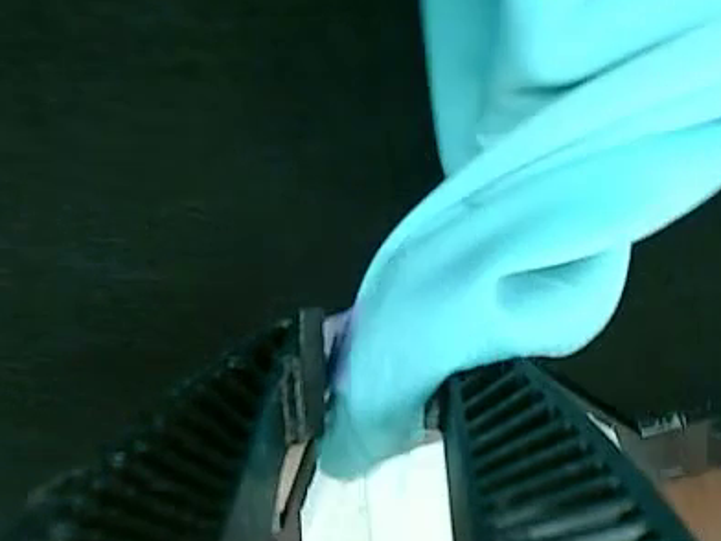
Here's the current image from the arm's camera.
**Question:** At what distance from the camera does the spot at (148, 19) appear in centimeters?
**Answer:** about 16.7 cm

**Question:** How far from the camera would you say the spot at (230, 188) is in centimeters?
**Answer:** about 19.5 cm

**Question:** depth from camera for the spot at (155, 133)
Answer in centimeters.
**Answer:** about 18.4 cm

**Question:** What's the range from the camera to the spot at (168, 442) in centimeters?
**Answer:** about 10.2 cm

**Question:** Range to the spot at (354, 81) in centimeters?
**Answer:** about 17.8 cm

